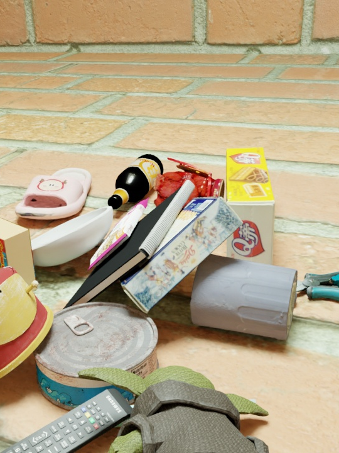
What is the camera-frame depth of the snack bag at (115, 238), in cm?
80.9
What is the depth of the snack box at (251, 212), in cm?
84.6
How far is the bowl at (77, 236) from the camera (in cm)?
81.6
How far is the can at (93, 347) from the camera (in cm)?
60.0
